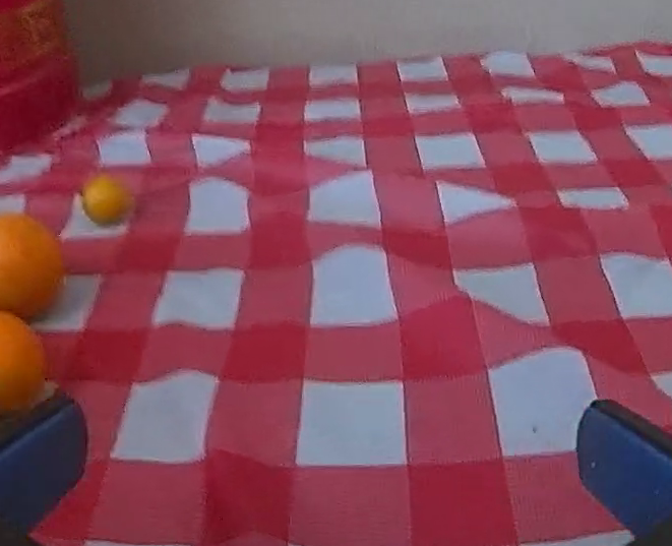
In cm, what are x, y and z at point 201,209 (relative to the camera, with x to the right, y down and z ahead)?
(-5.8, -2.7, 32.3)

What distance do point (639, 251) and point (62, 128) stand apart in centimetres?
32.3

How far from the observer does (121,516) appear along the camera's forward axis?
0.616 ft

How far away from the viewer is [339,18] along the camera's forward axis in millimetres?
494

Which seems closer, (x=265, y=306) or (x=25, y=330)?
(x=25, y=330)

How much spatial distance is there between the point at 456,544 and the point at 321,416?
59 millimetres

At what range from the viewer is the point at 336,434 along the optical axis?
8.33 inches

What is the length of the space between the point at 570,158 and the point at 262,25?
0.810 feet

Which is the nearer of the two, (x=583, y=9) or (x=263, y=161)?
(x=263, y=161)

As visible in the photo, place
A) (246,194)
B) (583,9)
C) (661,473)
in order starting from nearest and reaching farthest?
(661,473)
(246,194)
(583,9)

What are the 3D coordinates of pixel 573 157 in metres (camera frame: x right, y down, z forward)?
(0.114, -0.055, 0.349)

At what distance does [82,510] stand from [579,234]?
0.203m

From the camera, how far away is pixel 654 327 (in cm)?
23.9

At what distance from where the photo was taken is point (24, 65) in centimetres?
38.9

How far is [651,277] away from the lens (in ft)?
0.860

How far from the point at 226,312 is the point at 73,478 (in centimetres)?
14.4

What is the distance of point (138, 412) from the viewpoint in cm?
22.2

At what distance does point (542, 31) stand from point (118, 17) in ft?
0.974

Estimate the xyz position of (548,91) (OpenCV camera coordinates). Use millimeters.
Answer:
(121, -103, 412)

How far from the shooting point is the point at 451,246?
0.933 ft

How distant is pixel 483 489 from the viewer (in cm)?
19.0

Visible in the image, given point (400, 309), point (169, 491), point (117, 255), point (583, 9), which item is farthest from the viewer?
point (583, 9)

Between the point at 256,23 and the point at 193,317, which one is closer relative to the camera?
the point at 193,317
